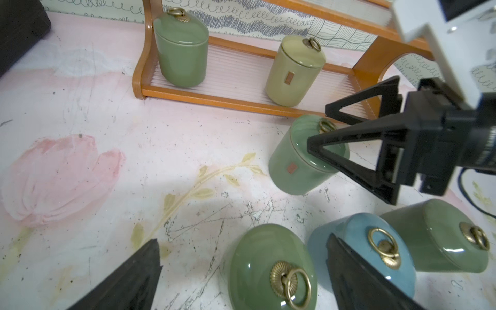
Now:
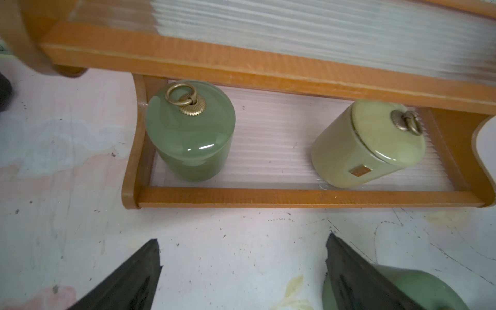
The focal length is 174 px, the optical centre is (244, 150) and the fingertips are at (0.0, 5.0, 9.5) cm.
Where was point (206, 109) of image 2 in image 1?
[190, 21]
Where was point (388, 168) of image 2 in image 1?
[307, 74]
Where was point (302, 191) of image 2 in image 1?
[257, 103]
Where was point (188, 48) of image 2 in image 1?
out of view
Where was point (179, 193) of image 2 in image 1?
[170, 90]
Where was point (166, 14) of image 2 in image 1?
out of view
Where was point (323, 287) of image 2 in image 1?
[269, 160]
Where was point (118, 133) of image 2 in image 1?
[127, 62]
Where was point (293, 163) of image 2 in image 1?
[253, 93]
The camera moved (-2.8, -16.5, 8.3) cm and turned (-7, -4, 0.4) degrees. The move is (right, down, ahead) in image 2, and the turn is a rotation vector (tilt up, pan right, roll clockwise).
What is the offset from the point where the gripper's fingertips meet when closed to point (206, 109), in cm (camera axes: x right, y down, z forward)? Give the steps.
Same point in image 1: (190, 21)
Lens distortion: small, but non-square pixels can throw off triangulation
Depth ≈ 14.3 cm
Right of the camera ≈ -3.1 cm
Down from the camera ≈ -3.1 cm
From the fingertips = (right, down, depth) − fingertips = (-3.1, -3.1, 14.3) − (0.0, 5.0, 9.5) = (-3.1, -8.1, 4.8) cm
Is that point where the fingertips would close? no
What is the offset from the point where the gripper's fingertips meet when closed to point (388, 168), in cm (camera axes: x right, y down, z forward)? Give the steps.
Same point in image 1: (307, 74)
Lens distortion: small
With the camera's turn undone = (307, 74) rotated by (7, 4, -0.4) degrees = (325, 44)
Parallax in y = 44 − 168 = -124 px
Pixels from centre = 44 − 150 = -106 px
Depth = (focal length × move down − pixels from centre × move ahead) / parallax = (174 × (-16.5) − (-106) × 8.3) / (-124) = (-2871 − (-879.8)) / (-124) = -1991.2 / (-124) = 16.1 cm
Right of the camera ≈ 13.3 cm
Down from the camera ≈ 1.5 cm
From the fingertips = (right, down, depth) − fingertips = (13.3, 1.5, 16.1) − (0.0, 5.0, 9.5) = (13.3, -3.5, 6.6) cm
Is that point where the fingertips would close? no
